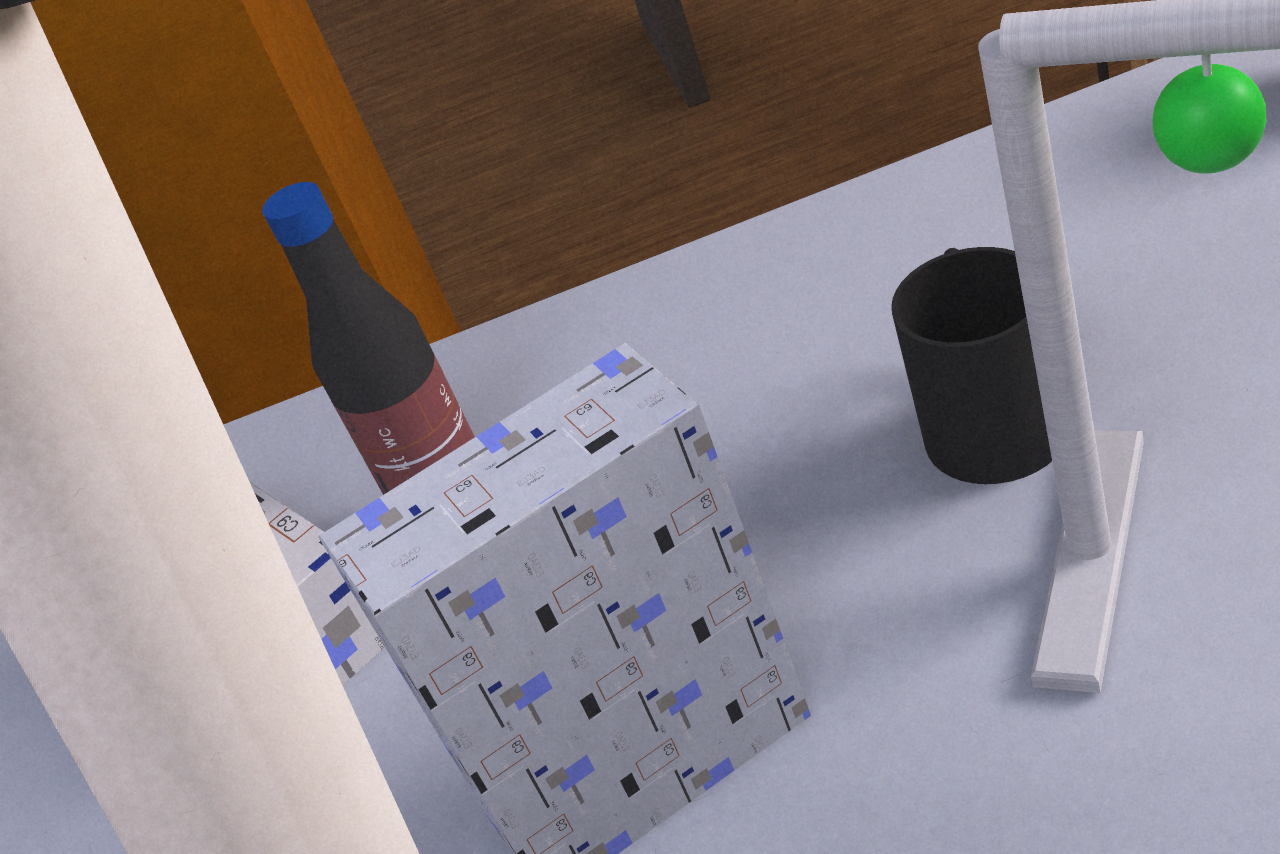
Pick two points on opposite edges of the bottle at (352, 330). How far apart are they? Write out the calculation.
Real span ≈ 5.2 cm
Edge pixels: (311, 353), (401, 304)
Span in the image = √((401 - 311)² + (353 - 304)²) = 102 px
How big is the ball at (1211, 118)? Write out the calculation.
Real span ≈ 3.9 cm
Edge pixels: (1153, 118), (1265, 118)
Span in the image = 1265 - 1153 = 112 px
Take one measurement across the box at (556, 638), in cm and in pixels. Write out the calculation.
Real span ≈ 15.2 cm
Edge pixels: (428, 718), (741, 523)
Span in the image = √((741 - 428)² + (718 - 523)²) = 369 px
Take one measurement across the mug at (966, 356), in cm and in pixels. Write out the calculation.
Real span ≈ 12.2 cm
Edge pixels: (947, 249), (989, 483)
Span in the image = √((989 - 947)² + (483 - 249)²) = 238 px
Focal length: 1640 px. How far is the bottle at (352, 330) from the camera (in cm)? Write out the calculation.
Depth = focal length × real span / span in the image = 1640 × 5.2 / 102 = 83.6 cm
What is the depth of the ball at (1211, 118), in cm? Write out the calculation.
Depth = focal length × real span / span in the image = 1640 × 3.9 / 112 = 57.1 cm
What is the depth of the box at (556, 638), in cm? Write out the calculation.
Depth = focal length × real span / span in the image = 1640 × 15.2 / 369 = 67.6 cm
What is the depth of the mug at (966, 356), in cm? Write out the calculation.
Depth = focal length × real span / span in the image = 1640 × 12.2 / 238 = 84.1 cm
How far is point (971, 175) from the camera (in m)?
1.054
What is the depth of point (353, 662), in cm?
88.0
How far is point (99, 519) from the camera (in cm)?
37.7
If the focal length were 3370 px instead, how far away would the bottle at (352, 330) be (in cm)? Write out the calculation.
Depth = focal length × real span / span in the image = 3370 × 5.2 / 102 = 171.8 cm
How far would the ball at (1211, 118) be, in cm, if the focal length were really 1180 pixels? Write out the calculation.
Depth = focal length × real span / span in the image = 1180 × 3.9 / 112 = 41.1 cm
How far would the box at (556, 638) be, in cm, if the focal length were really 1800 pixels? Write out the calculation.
Depth = focal length × real span / span in the image = 1800 × 15.2 / 369 = 74.1 cm
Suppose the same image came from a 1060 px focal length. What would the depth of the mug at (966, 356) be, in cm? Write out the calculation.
Depth = focal length × real span / span in the image = 1060 × 12.2 / 238 = 54.3 cm
